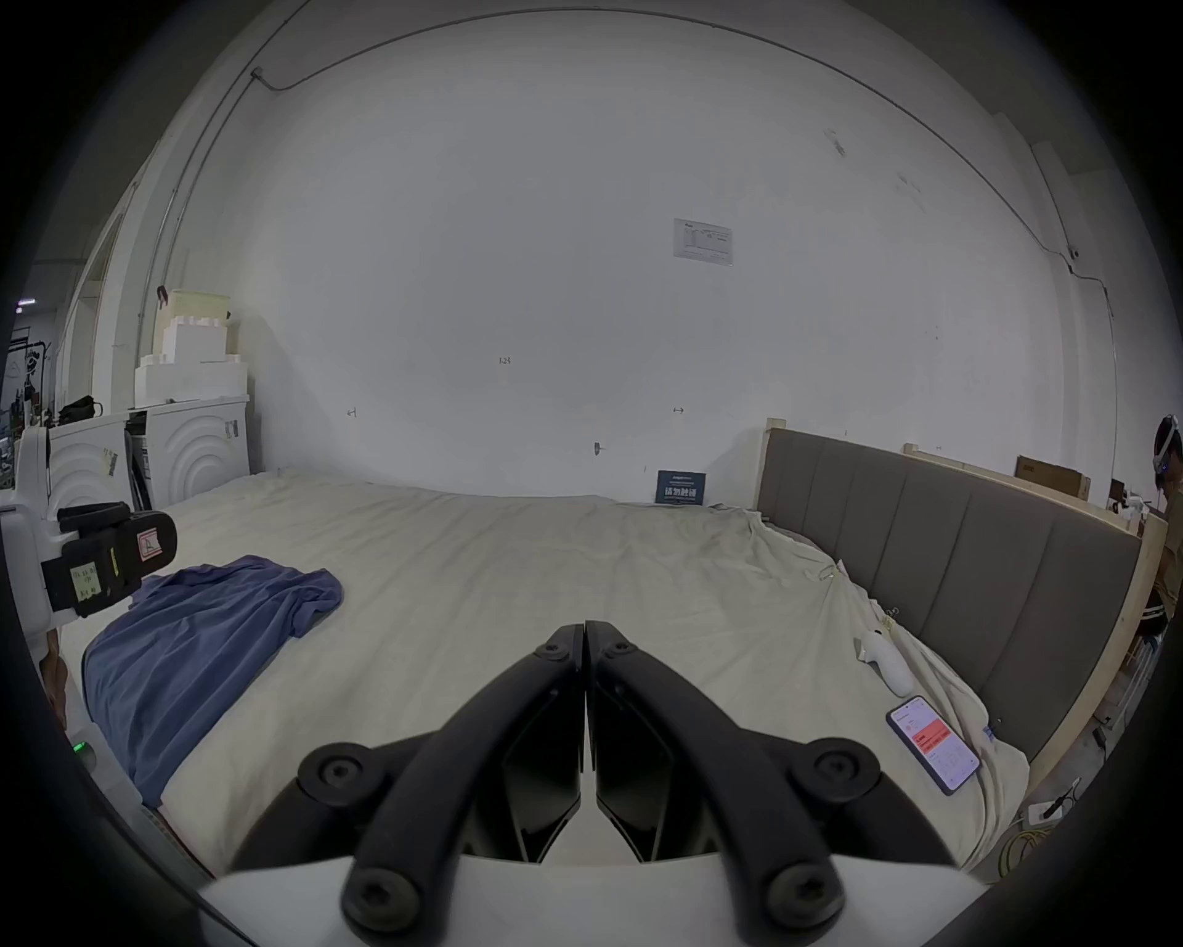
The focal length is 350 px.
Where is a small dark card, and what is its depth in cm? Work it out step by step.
Position in the image: (675, 484)
Opposite edges: (657, 486), (704, 489)
Apparent size = √((704 − 657)² + (489 − 486)²) = 47 px
Actual size ≈ 17.4 cm
Distance from the camera = focal length × actual size ÷ apparent size = 350 × 17.4 ÷ 47 = 129.6 cm
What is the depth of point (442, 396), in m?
1.156
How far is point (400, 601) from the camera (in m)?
0.496
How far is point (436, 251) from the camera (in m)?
1.039
